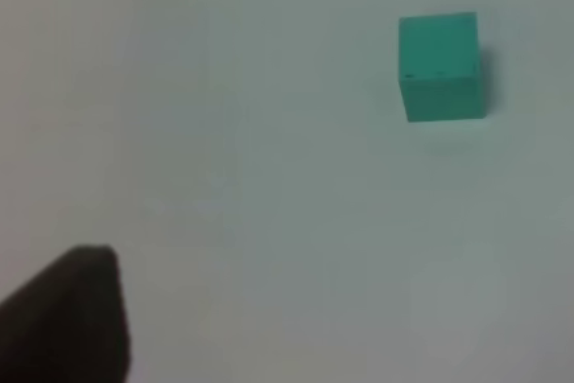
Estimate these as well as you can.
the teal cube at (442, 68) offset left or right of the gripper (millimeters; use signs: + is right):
+35
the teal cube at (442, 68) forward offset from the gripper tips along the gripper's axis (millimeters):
263
